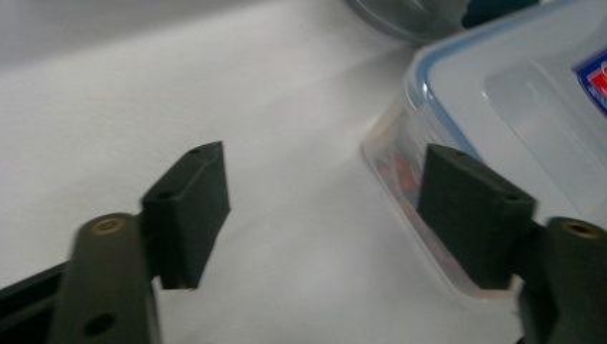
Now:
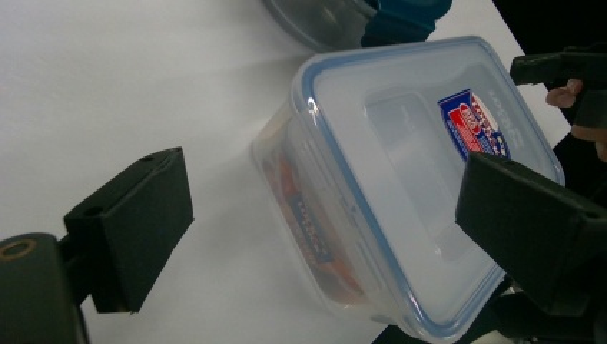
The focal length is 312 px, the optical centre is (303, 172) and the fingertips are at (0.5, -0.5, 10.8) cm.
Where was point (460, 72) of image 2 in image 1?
[594, 28]
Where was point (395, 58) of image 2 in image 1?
[510, 30]
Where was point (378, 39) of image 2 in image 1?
[483, 14]
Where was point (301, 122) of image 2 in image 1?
[420, 117]
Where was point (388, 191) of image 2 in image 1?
[525, 173]
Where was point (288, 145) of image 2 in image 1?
[404, 141]
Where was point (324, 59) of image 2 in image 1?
[434, 50]
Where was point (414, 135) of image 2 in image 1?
[548, 112]
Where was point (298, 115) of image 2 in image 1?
[416, 110]
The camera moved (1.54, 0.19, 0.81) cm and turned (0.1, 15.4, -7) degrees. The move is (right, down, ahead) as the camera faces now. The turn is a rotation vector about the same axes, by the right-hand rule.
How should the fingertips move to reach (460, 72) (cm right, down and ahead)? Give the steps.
In image 1: (594, 28)
Lens distortion: small
Without the rotation = (594, 28) rotated by (-0.1, -15.4, 7) degrees = (478, 80)
Parallax in x = 478 − 460 = 18 px
Pixels from centre = 478 − 303 = 175 px
Depth = (focal length × move right − pixels from centre × move ahead) / parallax = (312 × 1.54 − 175 × 0.81) / 18 = (480.48 − 141.75) / 18 = 338.73 / 18 = 18.8 cm
Right of the camera = (x − centre x) × depth / focal length = (460 − 303) × 18.8 / 312 = 9.5 cm
Down from the camera = (y − centre y) × depth / focal length = (72 − 172) × 18.8 / 312 = -6.0 cm
Offset = (right, down, depth) − fingertips = (9.5, -6.0, 18.8) − (0.5, -0.5, 10.8) = (9.0, -5.5, 8.0) cm
Between the fingers? no
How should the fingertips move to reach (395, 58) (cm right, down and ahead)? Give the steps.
In image 1: (510, 30)
Lens distortion: small
Without the rotation = (510, 30) rotated by (-0.1, -15.4, 7) degrees = (418, 67)
Parallax in x = 418 − 395 = 23 px
Pixels from centre = 418 − 303 = 115 px
Depth = (focal length × move right − pixels from centre × move ahead) / parallax = (312 × 1.54 − 115 × 0.81) / 23 = (480.48 − 93.15) / 23 = 387.33 / 23 = 16.8 cm
Right of the camera = (x − centre x) × depth / focal length = (395 − 303) × 16.8 / 312 = 5.0 cm
Down from the camera = (y − centre y) × depth / focal length = (58 − 172) × 16.8 / 312 = -6.1 cm
Offset = (right, down, depth) − fingertips = (5.0, -6.1, 16.8) − (0.5, -0.5, 10.8) = (4.5, -5.6, 6.0) cm
Between the fingers? no
